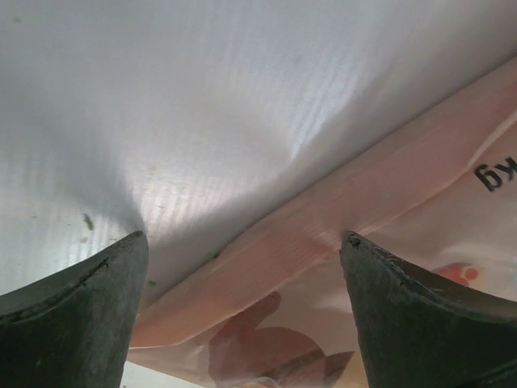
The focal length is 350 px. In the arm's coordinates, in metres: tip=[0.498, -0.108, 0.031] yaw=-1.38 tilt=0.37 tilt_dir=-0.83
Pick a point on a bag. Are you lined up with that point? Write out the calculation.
Bag: at (460, 191)
Going straight down, the gripper lands at: (234, 215)
Offset right in the picture ≈ 0.088 m
Offset up in the picture ≈ 0.018 m
Picture right, in the arm's axes = (cos(yaw), sin(yaw)) = (cos(-1.38), sin(-1.38)) = (0.190, -0.982)
Picture up, in the arm's axes = (-sin(yaw), cos(yaw)) = (0.982, 0.190)
Move = offset right × picture right + offset up × picture up = 0.088 × (0.190, -0.982) + 0.018 × (0.982, 0.190) = (0.034, -0.083) m
New position = tip + move = (0.498, -0.108) + (0.034, -0.083) = (0.532, -0.191) m
Length of the move = √(0.034² + (-0.083)²) = 0.090 m
Lined up (within 0.02 m)? 0.090 ≥ 0.02, so no
